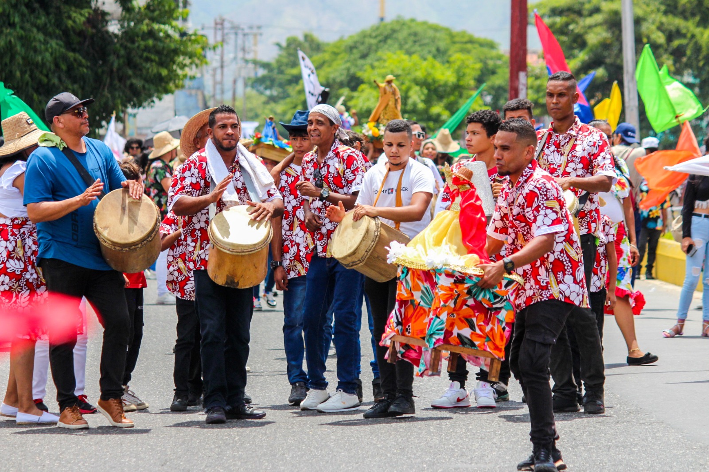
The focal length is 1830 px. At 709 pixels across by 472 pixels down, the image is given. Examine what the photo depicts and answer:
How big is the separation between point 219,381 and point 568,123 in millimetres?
3015

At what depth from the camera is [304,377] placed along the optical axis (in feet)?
43.6

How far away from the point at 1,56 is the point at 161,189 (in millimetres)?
16109

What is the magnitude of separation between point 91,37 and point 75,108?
31797 millimetres

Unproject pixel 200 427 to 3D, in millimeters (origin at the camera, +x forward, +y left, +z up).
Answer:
(11539, 973, -1214)

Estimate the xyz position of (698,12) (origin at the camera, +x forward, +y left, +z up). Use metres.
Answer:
(67.91, -12.78, 8.31)

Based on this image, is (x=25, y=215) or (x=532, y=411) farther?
(x=25, y=215)

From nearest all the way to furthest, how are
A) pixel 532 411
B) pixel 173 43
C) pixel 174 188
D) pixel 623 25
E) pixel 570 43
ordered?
pixel 532 411 → pixel 174 188 → pixel 623 25 → pixel 173 43 → pixel 570 43

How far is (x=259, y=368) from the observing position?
16.0 m

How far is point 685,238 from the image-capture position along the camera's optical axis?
18543mm

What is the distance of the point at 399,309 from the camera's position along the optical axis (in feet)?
36.8

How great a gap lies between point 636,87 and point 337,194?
24403mm

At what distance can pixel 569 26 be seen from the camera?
238 ft

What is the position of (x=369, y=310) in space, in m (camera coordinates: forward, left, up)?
(15.70, -0.13, -0.64)

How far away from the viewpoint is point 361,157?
13.2 meters

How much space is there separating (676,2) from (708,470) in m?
61.7

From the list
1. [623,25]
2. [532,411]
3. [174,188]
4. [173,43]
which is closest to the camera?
[532,411]

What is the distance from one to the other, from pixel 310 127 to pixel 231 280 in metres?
1.78

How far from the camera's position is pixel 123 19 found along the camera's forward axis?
141ft

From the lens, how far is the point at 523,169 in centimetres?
973

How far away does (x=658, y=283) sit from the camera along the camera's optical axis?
89.1 feet

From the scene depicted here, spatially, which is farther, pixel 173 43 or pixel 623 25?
pixel 173 43

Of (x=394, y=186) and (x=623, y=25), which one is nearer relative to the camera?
(x=394, y=186)
